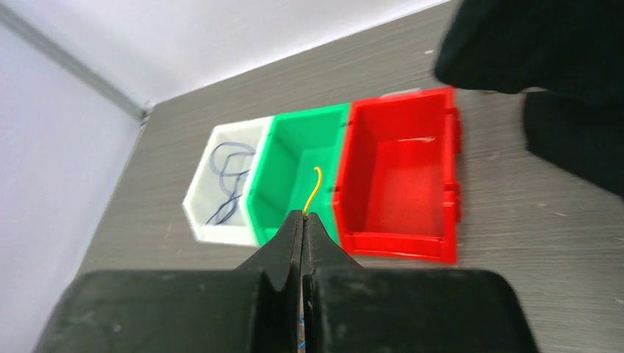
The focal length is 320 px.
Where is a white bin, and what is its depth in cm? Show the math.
Position in the image: (209, 195)
Edge pixels: (218, 242), (232, 123)
Size in pixels = √((232 - 218)² + (242 - 123)²) = 120 px
Actual size ≈ 18.4 cm
Depth = focal length · actual size / size in pixels = 320 · 18.4 / 120 = 49.1 cm
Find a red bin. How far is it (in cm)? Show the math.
Position in the image: (395, 204)
Edge pixels: (396, 256), (397, 96)
Size in pixels = √((397 - 396)² + (256 - 96)²) = 160 px
Actual size ≈ 18.1 cm
Depth = focal length · actual size / size in pixels = 320 · 18.1 / 160 = 36.2 cm
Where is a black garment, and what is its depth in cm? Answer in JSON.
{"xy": [527, 43], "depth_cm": 19.3}
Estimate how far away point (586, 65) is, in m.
0.21
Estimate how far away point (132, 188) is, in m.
0.71
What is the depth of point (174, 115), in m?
0.78
